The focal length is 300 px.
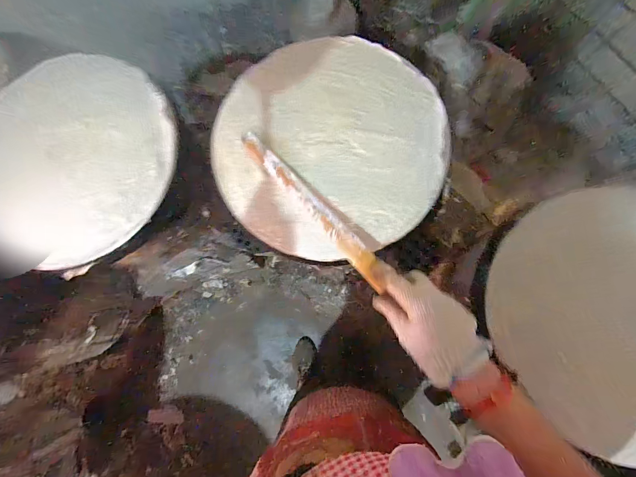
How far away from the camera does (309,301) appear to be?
1.336 meters

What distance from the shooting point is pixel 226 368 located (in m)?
1.363

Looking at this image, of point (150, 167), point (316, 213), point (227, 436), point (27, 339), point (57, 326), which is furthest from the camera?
point (227, 436)

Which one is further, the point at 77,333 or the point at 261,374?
the point at 261,374

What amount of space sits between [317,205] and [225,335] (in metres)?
1.136

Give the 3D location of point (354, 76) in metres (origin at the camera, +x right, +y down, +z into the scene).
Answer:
(0.062, -0.277, 0.503)

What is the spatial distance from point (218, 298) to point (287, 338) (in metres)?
0.366

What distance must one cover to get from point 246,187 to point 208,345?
44.32 inches

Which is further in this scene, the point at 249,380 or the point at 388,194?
the point at 249,380

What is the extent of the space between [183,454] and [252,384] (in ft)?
1.252

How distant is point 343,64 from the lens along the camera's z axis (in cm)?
50.6

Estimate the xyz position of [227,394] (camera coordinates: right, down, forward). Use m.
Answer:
(-0.413, 0.714, 1.350)

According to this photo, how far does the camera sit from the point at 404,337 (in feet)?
1.186

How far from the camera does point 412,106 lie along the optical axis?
1.597ft

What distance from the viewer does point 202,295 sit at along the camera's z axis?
1.362m

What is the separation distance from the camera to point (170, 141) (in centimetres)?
50.7

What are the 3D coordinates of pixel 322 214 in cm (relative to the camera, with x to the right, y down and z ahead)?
(0.7, -3.6, 44.3)

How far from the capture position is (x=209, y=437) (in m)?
1.296

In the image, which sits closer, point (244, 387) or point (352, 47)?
point (352, 47)

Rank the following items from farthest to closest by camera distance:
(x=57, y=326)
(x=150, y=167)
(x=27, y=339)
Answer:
1. (x=57, y=326)
2. (x=27, y=339)
3. (x=150, y=167)

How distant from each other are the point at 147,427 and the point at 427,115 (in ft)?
5.067

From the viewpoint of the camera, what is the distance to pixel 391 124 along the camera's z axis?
18.87 inches

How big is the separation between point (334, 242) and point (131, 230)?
1.079 feet
